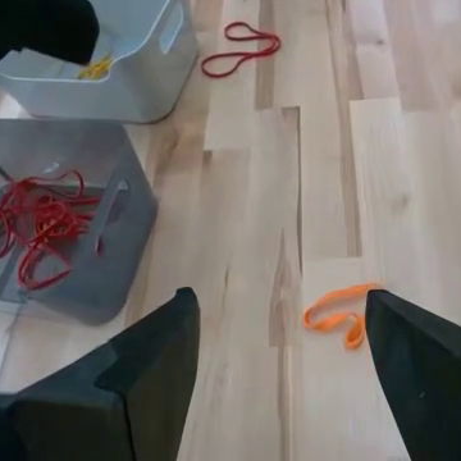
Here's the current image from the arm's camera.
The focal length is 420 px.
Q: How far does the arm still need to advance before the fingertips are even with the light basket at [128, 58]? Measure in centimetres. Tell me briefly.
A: About 26.8 cm.
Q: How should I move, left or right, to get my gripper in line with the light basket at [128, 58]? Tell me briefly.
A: Left, judging by the image.
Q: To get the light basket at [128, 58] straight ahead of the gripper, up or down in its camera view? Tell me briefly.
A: Go up to aim at the light basket at [128, 58].
